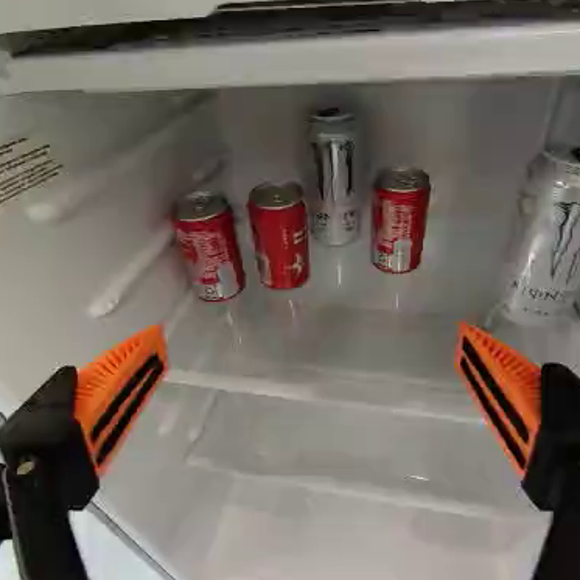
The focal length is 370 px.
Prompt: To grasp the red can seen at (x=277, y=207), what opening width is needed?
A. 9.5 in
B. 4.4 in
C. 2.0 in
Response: C

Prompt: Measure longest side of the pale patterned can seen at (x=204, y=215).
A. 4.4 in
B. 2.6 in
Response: A

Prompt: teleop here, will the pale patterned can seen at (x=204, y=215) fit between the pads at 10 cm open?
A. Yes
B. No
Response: A

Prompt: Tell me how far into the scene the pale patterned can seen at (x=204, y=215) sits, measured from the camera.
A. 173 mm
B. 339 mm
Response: B

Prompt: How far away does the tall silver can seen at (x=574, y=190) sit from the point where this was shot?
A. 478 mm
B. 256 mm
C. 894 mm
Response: B

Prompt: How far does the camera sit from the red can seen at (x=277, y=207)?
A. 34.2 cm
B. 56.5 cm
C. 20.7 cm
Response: A

